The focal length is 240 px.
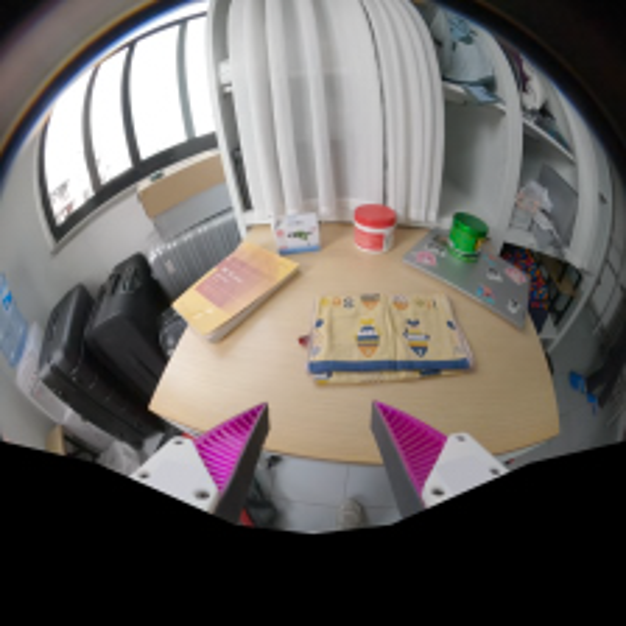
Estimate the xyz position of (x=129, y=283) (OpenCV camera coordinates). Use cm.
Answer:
(-67.9, -10.6, 71.0)

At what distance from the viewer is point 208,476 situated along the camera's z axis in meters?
0.070

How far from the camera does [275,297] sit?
0.473m

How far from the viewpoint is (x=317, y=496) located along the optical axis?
774 mm

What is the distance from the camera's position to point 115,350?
656mm

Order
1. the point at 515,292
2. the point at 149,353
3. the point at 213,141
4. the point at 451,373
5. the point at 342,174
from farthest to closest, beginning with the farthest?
the point at 213,141
the point at 149,353
the point at 342,174
the point at 515,292
the point at 451,373

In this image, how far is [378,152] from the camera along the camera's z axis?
0.452m

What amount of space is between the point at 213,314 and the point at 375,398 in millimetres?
309

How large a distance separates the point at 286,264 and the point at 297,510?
925mm

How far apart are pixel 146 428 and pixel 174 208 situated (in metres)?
1.041

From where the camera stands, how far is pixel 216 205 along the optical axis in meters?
0.816

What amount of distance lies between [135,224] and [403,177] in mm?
1217

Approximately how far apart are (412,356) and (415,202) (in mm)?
387

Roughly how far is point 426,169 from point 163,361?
1.052m

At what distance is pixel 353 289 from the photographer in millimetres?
470

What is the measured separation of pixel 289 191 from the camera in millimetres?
531

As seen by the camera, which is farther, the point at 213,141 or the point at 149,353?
the point at 213,141

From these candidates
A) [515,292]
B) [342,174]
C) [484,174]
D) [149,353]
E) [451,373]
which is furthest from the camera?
[149,353]

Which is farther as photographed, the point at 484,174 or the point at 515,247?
the point at 515,247

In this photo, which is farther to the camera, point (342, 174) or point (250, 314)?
point (342, 174)

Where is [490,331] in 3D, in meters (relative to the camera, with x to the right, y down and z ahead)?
(0.328, 0.035, 0.364)

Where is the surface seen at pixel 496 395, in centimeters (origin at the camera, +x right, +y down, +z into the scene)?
(28.4, 12.9, 28.2)

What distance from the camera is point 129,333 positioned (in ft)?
2.146
